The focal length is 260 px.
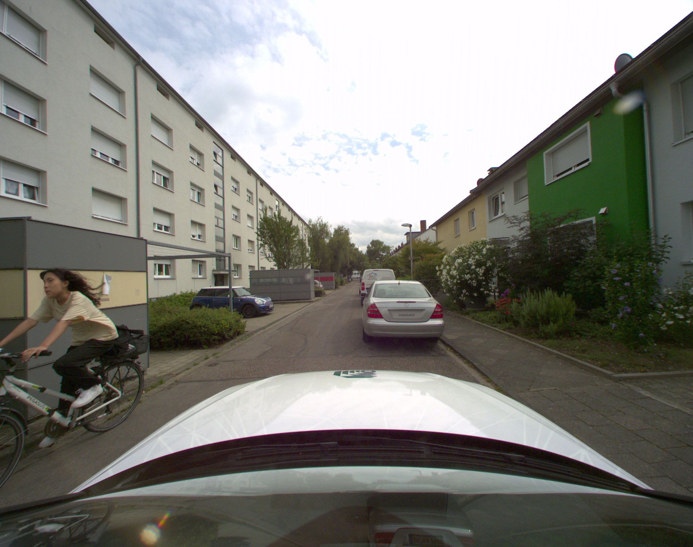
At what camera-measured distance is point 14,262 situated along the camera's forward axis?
2.97m

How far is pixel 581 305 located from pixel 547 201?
437 cm

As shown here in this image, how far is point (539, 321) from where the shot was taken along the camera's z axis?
5.60 m

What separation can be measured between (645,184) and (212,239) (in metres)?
23.8

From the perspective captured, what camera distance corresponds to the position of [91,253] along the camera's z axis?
3.55m

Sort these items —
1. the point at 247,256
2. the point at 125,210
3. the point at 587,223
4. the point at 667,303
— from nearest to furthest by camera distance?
the point at 667,303
the point at 587,223
the point at 125,210
the point at 247,256

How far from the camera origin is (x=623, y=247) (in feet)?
17.5

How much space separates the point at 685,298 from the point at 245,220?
2921 centimetres

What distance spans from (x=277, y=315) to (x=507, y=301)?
904cm

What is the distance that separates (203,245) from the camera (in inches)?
787

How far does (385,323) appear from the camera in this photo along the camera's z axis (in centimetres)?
525

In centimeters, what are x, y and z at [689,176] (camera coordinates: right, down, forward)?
(721, -201, 552)

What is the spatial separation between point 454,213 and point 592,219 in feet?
39.5

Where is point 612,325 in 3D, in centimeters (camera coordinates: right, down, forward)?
(445, 90, 442)

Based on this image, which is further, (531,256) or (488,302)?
(488,302)

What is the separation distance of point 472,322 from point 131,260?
8.03 meters

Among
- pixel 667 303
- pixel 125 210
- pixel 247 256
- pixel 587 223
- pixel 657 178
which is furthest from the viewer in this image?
pixel 247 256

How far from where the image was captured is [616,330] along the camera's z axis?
4.35 metres

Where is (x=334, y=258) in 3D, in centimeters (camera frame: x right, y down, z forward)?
(-330, -258, 5083)

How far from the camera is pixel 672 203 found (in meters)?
5.84

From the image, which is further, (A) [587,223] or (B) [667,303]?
(A) [587,223]

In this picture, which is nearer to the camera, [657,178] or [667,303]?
[667,303]

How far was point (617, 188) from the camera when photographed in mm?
6531
